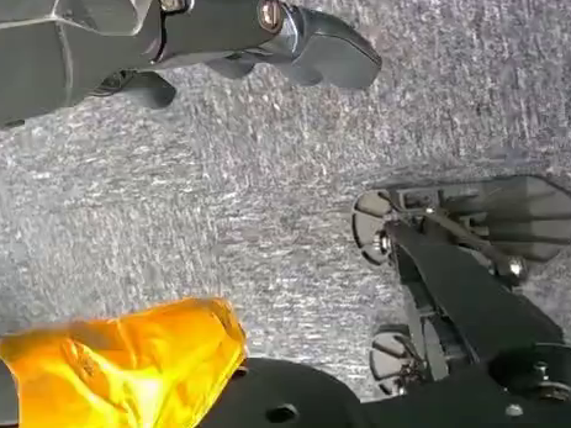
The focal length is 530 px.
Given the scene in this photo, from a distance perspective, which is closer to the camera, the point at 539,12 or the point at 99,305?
the point at 539,12

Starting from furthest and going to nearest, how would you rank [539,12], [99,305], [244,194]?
[99,305]
[244,194]
[539,12]

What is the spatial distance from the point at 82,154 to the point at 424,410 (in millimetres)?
805

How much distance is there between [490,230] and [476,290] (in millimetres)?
262

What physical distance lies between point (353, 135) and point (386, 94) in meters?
0.06

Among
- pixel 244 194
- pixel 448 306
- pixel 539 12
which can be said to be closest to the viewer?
pixel 448 306

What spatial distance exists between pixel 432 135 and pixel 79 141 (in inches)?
23.16

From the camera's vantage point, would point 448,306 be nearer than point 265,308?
Yes

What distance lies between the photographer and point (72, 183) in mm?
920

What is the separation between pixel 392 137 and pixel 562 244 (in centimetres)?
21.5

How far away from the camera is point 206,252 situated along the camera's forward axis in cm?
82.2

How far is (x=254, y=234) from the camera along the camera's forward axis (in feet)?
2.54

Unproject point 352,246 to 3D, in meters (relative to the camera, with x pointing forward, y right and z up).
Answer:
(0.707, 0.086, -0.042)

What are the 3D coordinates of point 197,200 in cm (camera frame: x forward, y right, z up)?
(80.2, -13.6, 2.1)

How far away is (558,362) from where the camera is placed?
26.1 cm

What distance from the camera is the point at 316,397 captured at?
0.17 metres

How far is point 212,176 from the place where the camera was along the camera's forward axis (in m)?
0.78

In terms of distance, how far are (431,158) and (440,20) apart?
0.15 metres

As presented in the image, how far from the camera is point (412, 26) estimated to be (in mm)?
602

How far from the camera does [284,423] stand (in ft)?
0.51

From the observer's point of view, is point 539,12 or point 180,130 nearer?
point 539,12

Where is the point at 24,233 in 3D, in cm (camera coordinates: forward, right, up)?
(101.5, -52.4, -4.0)

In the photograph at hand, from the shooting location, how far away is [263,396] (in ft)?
0.56
